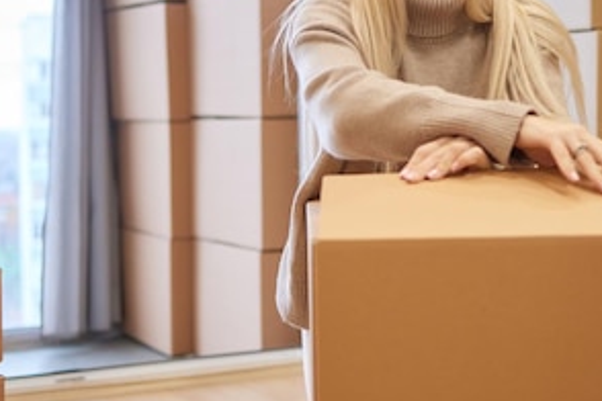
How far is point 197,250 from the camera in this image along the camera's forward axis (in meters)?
3.57

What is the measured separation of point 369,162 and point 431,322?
59cm

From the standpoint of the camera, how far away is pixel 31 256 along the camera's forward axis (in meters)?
3.86

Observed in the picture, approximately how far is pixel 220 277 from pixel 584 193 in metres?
2.43

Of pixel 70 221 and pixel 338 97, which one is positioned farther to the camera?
pixel 70 221

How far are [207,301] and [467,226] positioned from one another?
2.58 m

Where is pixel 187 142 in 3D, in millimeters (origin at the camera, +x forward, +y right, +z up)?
(3555, -318, 164)

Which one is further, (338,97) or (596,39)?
(596,39)

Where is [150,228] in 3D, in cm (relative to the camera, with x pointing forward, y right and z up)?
(369, -43, -8)

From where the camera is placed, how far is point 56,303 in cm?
376

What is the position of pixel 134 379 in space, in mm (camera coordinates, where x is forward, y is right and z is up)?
(2950, -383, -411)

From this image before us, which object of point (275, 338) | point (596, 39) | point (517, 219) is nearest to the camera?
point (517, 219)

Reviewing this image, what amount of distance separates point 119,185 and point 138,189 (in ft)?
0.45

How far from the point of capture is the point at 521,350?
0.97 metres

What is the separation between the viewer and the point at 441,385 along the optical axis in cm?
97

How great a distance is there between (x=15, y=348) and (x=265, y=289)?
2.92 feet

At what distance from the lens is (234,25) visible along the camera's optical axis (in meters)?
3.28

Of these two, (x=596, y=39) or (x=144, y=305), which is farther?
(x=144, y=305)

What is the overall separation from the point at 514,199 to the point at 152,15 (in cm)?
259

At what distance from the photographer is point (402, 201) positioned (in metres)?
1.06

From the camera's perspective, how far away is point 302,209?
153 centimetres

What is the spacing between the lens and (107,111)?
3803mm

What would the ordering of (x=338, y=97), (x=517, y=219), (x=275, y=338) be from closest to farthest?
(x=517, y=219) → (x=338, y=97) → (x=275, y=338)
